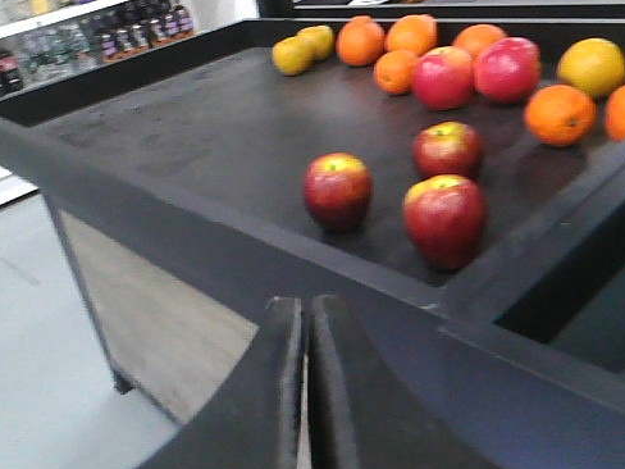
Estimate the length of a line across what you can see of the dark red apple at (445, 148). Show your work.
Actual size ≈ 7.3 cm
Edge pixels: (412, 148), (482, 150)
Size in pixels = √((482 − 412)² + (150 − 148)²) = 70 px
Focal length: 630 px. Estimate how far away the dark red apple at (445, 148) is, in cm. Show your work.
Distance = focal length × actual size ÷ size in pixels = 630 × 7.3 ÷ 70 = 65.7 cm
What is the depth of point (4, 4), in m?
3.069
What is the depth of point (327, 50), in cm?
137.5
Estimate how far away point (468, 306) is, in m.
0.431
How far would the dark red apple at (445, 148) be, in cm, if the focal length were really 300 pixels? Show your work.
Distance = focal length × actual size ÷ size in pixels = 300 × 7.3 ÷ 70 = 31.3 cm
